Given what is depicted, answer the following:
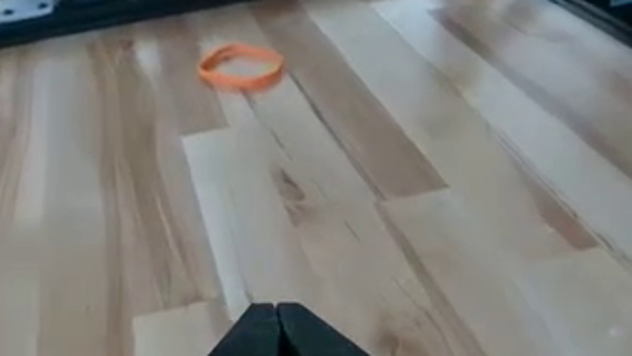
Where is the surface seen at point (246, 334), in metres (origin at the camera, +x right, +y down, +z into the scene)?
(-0.010, 0.023, 0.088)

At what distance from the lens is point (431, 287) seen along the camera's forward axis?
28.3 centimetres

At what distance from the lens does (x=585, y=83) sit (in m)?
0.425

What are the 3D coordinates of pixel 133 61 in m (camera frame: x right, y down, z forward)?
(-0.145, -0.092, 0.475)

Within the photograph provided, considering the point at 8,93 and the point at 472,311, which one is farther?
the point at 8,93

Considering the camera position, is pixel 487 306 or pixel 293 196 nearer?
pixel 487 306

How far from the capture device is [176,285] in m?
0.284

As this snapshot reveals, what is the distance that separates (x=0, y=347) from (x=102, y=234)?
0.265 ft

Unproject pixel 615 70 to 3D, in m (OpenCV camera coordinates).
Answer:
(0.193, -0.069, 0.437)

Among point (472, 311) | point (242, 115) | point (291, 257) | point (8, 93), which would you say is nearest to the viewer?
point (472, 311)

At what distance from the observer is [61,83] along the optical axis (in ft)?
1.479

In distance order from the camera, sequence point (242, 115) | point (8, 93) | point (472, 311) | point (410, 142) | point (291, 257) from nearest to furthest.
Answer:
point (472, 311) < point (291, 257) < point (410, 142) < point (242, 115) < point (8, 93)

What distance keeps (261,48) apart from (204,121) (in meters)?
0.100

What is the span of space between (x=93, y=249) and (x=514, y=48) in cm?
32.8

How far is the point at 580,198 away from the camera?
0.332 metres

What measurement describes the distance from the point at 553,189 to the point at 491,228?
1.88 inches

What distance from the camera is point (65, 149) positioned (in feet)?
1.246

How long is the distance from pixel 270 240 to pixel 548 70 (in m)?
0.241

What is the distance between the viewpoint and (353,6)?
0.541 metres

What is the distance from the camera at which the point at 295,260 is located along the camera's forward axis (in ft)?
0.974

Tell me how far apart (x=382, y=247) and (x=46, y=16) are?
1.238 feet

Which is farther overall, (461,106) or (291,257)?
(461,106)

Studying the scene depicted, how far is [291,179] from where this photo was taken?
0.349 metres
